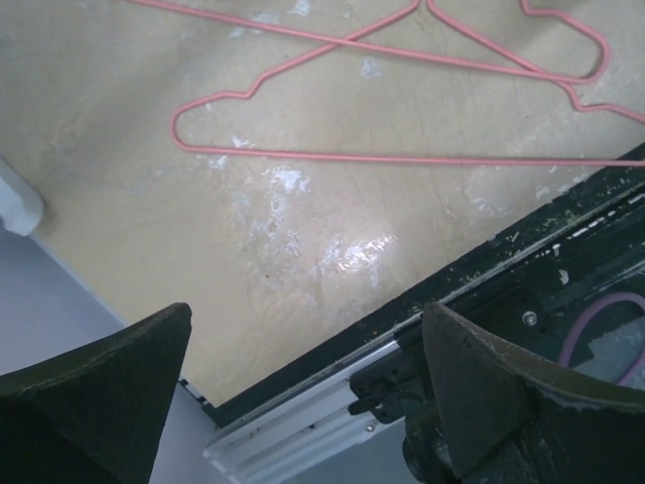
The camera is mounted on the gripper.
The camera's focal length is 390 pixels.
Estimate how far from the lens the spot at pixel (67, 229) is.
37 cm

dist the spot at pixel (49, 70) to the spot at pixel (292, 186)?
22 cm

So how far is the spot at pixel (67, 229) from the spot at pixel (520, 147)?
41 cm

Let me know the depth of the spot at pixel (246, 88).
31 cm

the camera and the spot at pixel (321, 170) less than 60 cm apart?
yep

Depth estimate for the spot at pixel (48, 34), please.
31 cm

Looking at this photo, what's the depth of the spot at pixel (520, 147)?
32 cm

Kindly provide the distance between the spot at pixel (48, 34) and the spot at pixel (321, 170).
24 cm

